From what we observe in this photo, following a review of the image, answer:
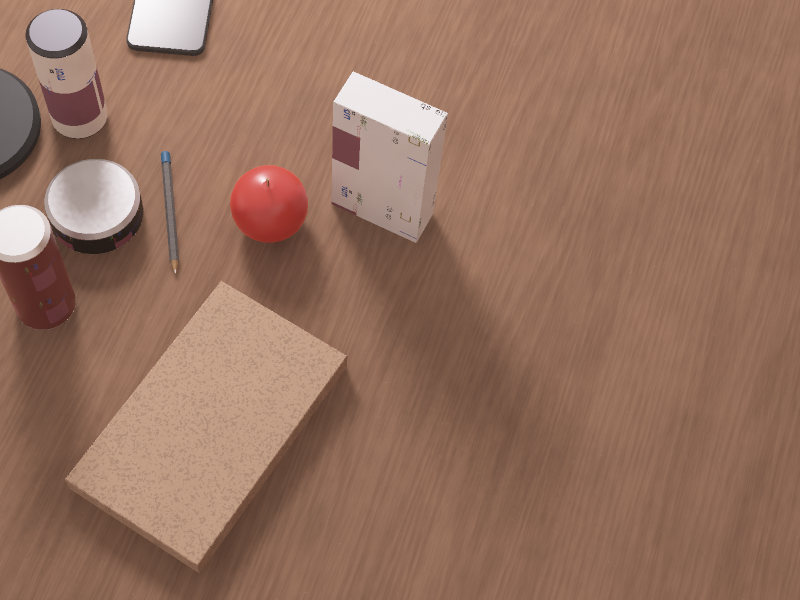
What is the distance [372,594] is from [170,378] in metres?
0.250

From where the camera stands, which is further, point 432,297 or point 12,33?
point 12,33

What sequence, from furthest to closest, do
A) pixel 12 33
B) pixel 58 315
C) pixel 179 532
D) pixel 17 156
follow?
1. pixel 12 33
2. pixel 17 156
3. pixel 58 315
4. pixel 179 532

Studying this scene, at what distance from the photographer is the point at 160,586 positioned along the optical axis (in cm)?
108.9

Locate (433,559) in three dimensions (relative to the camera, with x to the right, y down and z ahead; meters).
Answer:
(0.028, 0.215, 1.111)

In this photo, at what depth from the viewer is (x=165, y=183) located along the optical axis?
124.9 cm

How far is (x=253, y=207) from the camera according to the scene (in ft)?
3.887

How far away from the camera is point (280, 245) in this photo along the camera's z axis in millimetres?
1235

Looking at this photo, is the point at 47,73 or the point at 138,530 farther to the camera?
the point at 47,73

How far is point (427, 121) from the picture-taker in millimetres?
1106

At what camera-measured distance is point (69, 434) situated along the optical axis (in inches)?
44.99

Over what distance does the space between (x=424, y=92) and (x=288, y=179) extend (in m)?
0.199

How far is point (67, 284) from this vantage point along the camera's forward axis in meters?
1.155

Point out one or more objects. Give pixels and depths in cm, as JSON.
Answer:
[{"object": "pencil", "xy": [170, 210], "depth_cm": 123.6}]

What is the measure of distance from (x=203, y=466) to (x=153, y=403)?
71 mm

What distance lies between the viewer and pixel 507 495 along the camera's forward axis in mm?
1139

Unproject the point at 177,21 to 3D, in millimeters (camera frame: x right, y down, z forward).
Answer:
(-221, -276, 1333)

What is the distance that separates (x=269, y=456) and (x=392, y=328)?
0.169m
